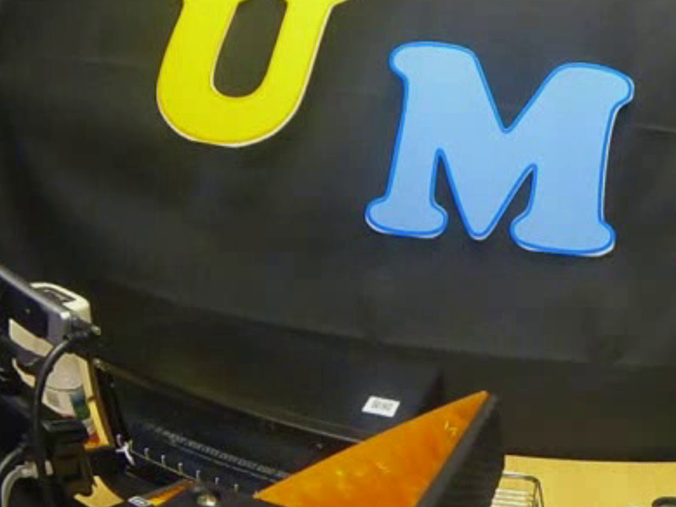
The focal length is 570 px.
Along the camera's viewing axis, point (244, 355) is 62 cm out.
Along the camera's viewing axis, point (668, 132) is 62 cm out.
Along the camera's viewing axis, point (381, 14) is 73 cm out.
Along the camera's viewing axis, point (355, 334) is 78 cm out.
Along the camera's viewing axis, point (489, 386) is 73 cm out.
